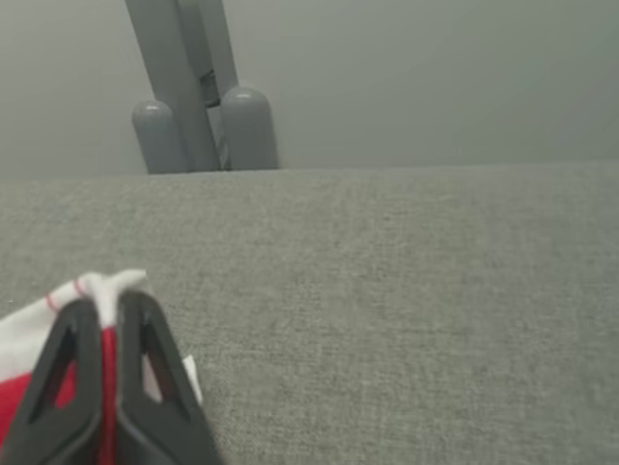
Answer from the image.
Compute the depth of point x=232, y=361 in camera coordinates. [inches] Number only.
8.1

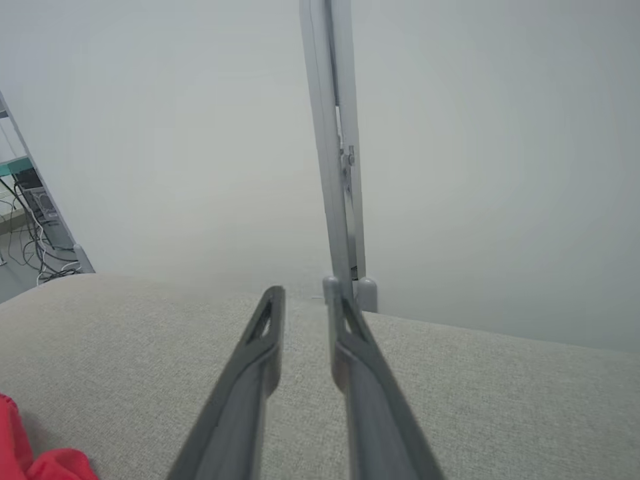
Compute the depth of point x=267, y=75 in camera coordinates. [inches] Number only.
22.6

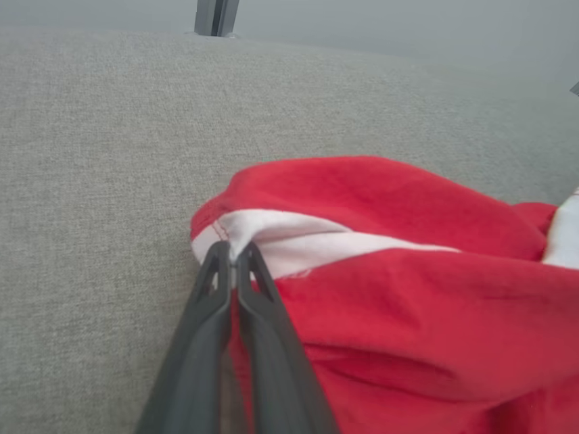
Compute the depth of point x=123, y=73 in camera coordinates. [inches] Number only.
8.6

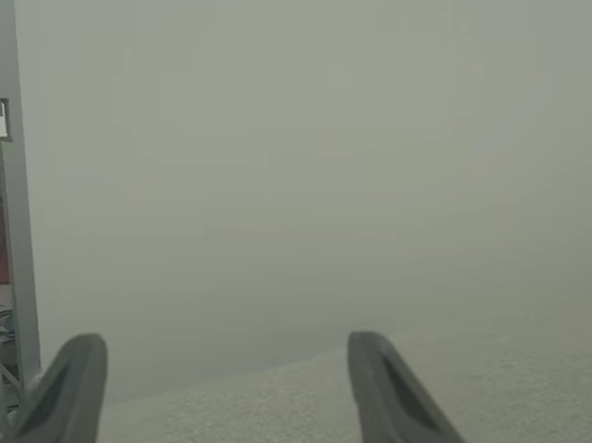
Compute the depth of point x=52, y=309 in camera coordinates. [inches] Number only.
22.2

